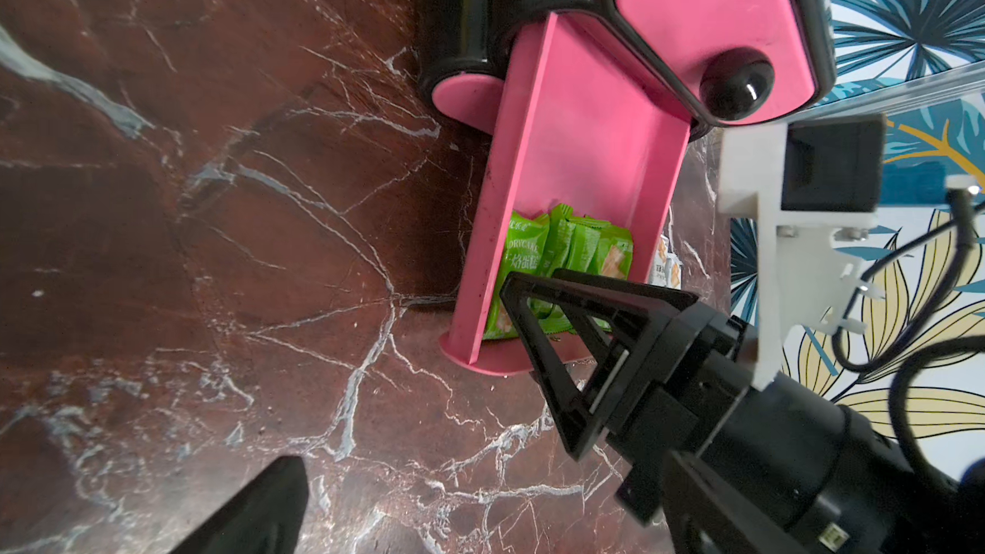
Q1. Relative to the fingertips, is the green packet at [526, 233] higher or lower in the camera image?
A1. higher

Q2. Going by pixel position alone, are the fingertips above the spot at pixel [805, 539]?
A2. yes

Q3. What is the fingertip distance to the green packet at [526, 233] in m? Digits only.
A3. 0.130

